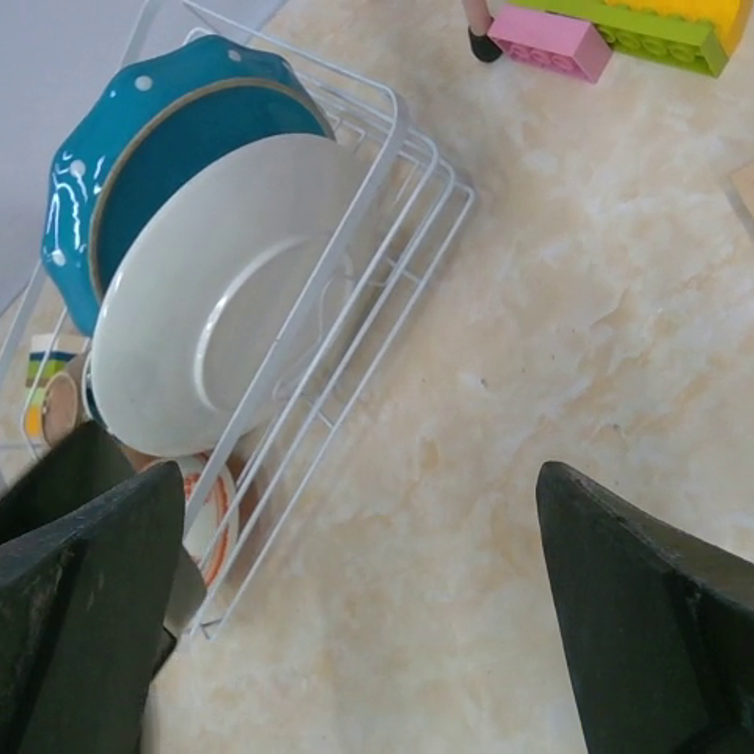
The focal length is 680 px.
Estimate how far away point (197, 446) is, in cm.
38.5
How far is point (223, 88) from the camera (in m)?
0.340
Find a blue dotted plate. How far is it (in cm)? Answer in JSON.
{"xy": [124, 150], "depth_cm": 32.1}
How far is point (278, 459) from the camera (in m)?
0.506
